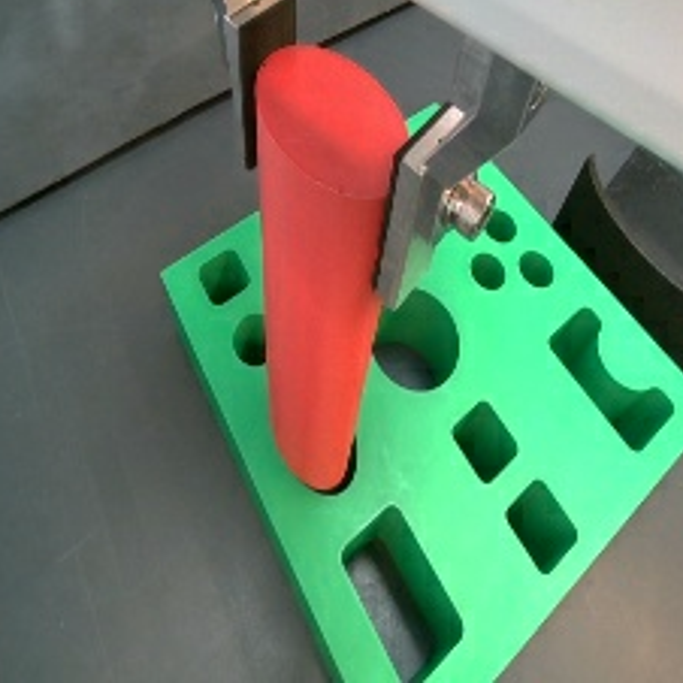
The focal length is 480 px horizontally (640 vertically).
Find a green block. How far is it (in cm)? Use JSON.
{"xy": [569, 469], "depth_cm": 24.1}
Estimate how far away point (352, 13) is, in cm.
46.5
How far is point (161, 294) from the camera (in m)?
0.341
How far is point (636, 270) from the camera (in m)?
0.297
